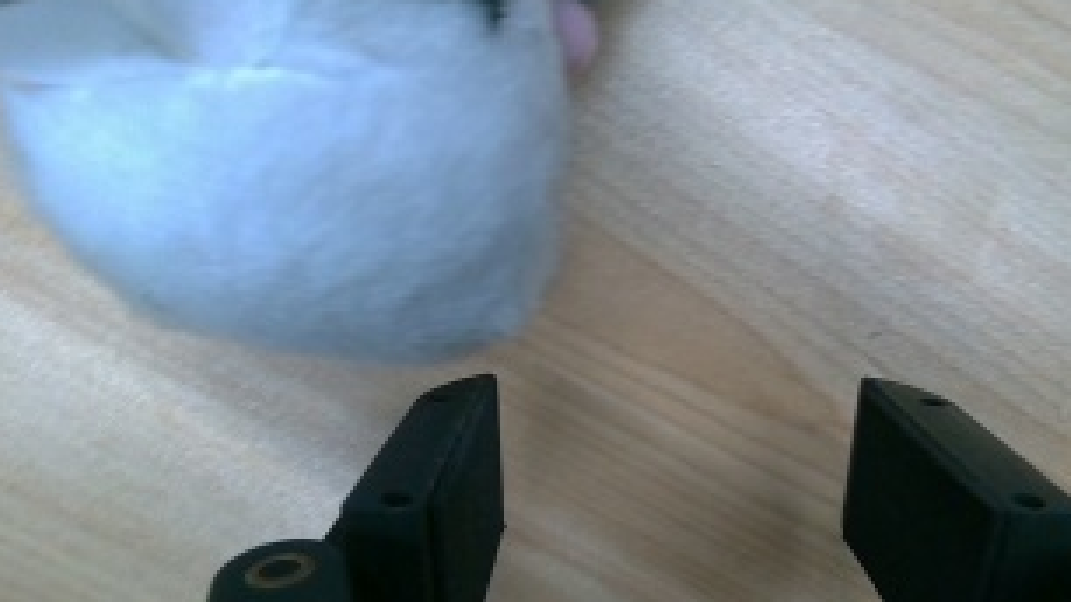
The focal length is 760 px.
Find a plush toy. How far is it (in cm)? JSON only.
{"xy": [292, 169], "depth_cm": 5.7}
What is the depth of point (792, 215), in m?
0.113
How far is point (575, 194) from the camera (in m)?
0.111
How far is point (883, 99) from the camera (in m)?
0.113
